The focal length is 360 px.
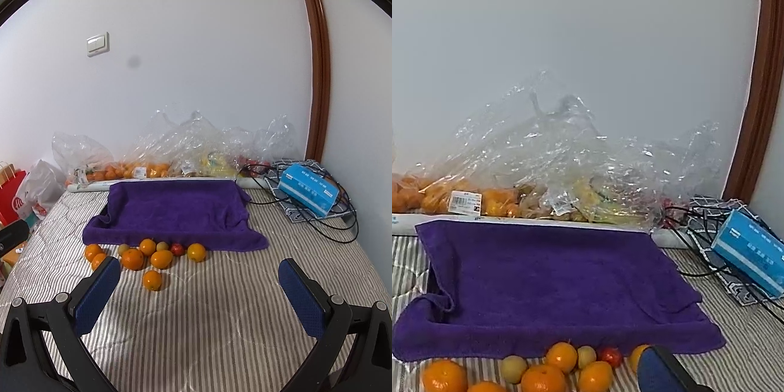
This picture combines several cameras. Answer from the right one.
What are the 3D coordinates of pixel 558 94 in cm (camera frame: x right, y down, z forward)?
(-4.7, -18.6, 63.6)

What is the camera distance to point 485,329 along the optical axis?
0.315 metres

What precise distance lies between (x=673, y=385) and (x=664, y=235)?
0.538 metres

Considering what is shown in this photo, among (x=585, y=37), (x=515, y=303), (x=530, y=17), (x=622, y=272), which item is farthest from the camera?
(x=585, y=37)

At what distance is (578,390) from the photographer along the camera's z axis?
0.318 m

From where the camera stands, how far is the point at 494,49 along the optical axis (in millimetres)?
562

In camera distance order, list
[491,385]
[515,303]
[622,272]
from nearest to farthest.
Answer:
[491,385]
[515,303]
[622,272]

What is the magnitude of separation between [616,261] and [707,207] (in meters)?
0.346

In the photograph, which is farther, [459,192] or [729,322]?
[459,192]

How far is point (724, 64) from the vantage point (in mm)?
736

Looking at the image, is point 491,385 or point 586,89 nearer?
point 491,385

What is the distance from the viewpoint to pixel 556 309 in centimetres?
41.4

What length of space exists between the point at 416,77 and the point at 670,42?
0.492 metres

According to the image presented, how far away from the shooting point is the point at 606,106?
0.679m

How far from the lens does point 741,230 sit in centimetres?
56.7

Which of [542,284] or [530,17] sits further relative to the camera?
[530,17]

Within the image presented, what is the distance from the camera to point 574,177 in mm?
613

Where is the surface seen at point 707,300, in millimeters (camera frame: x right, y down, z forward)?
(190, 150, 511)

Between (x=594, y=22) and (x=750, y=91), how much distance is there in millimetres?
426

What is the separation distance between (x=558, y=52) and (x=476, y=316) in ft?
1.529

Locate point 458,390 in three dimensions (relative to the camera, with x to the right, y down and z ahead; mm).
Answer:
(-106, 169, 261)

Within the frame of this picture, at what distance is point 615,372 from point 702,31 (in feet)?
2.202

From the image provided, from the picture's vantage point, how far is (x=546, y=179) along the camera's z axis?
605 millimetres
